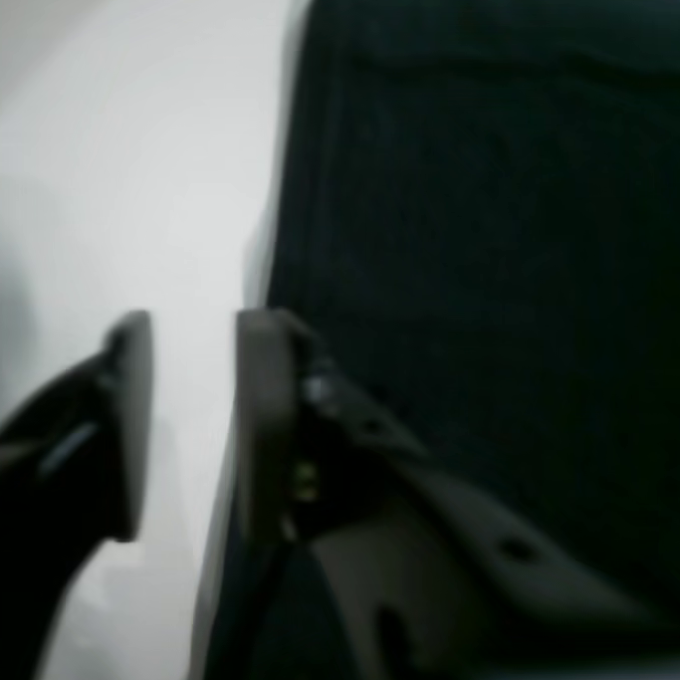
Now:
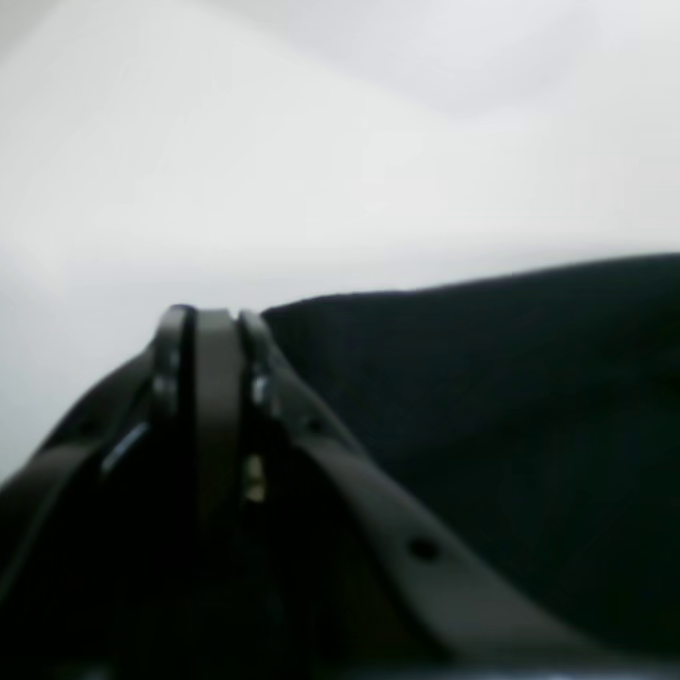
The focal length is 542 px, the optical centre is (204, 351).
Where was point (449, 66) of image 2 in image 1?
out of view
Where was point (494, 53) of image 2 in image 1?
out of view
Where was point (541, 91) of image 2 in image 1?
out of view
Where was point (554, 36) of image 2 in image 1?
out of view
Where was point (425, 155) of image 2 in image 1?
out of view
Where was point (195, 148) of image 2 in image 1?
out of view
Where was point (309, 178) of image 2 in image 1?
out of view
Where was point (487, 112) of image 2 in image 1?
out of view
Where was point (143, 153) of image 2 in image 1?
out of view
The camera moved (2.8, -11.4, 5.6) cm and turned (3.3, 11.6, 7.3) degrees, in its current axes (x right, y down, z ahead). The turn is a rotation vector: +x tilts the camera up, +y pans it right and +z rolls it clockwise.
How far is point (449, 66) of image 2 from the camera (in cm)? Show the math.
In image 1: out of view, so can't triangulate
Depth by eye ≈ 20.0 cm
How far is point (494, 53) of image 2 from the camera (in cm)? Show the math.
In image 1: out of view, so can't triangulate
Depth by eye ≈ 20.1 cm
